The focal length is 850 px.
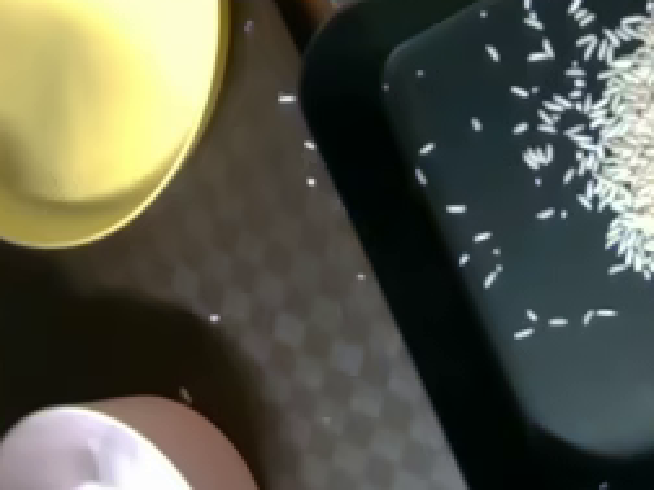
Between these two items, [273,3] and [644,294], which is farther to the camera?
[273,3]

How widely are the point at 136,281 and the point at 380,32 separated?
0.153 metres

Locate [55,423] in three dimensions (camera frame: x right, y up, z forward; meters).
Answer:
(-0.106, -0.070, 0.344)

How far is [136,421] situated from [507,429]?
13.9 cm

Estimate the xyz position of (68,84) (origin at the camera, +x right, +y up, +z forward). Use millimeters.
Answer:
(-107, 67, 352)

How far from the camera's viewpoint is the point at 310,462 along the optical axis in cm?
33.1

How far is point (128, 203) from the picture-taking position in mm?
342

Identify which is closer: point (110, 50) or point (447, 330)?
point (447, 330)

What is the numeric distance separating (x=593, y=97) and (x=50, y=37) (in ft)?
0.737

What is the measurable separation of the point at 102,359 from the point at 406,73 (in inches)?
7.32

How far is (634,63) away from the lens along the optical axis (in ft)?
0.812

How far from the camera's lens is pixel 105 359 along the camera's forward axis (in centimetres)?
37.2

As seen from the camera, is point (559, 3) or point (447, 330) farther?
point (447, 330)

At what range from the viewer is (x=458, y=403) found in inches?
10.93

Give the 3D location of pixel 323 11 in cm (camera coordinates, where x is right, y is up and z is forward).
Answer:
(-0.1, 8.3, 29.5)

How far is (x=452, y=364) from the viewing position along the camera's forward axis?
0.282 meters

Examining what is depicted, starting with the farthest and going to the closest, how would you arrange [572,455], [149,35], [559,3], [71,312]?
[71,312], [149,35], [572,455], [559,3]

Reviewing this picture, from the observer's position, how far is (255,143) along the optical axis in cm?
31.6

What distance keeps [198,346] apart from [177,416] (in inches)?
1.11

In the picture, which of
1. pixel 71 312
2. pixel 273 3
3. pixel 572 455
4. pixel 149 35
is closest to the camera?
pixel 572 455

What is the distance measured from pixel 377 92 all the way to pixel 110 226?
4.92 inches

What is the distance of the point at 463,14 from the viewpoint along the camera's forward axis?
0.886 ft

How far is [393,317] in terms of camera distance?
274 mm
